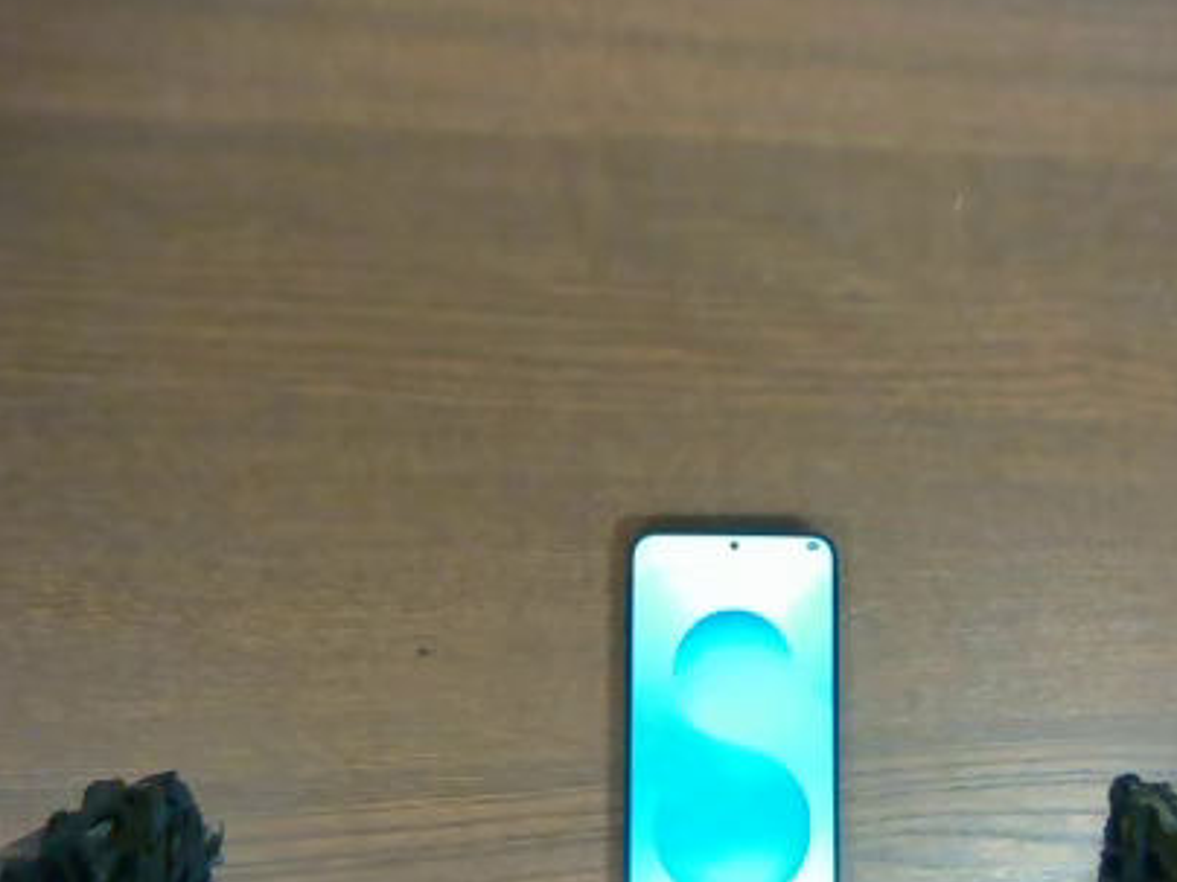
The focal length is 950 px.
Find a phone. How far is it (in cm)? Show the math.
Position in the image: (732, 796)
Edges: (630, 762), (837, 762)
Span in pixels = 837 - 630 = 207 px
Actual span ≈ 7.3 cm
Depth = focal length × actual span / span in pixels = 950 × 7.3 / 207 = 33.5 cm
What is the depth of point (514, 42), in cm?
35.7
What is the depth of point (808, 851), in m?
0.33
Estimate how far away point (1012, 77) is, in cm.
38.3
